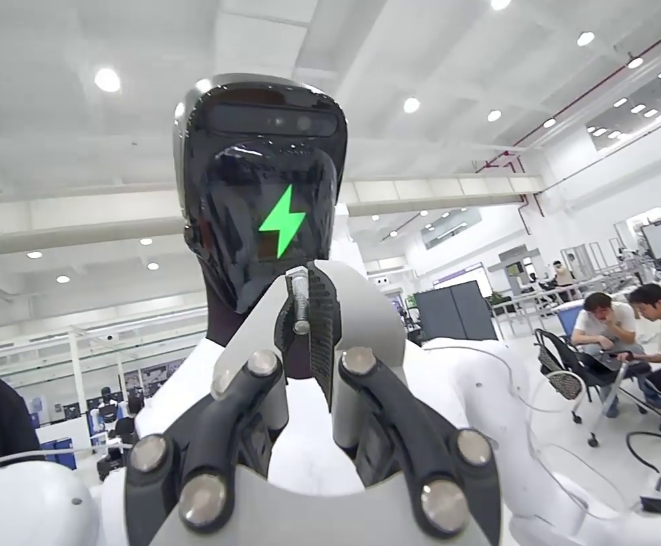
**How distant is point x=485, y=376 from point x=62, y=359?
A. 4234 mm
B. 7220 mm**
B. 7220 mm

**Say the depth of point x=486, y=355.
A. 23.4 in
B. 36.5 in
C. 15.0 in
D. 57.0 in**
C. 15.0 in

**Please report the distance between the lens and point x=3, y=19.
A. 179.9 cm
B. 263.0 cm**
B. 263.0 cm

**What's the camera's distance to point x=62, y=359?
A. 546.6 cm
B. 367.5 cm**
A. 546.6 cm

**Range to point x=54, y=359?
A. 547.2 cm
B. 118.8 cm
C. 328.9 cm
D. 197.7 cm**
A. 547.2 cm

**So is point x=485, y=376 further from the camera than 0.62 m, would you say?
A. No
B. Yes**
A. No

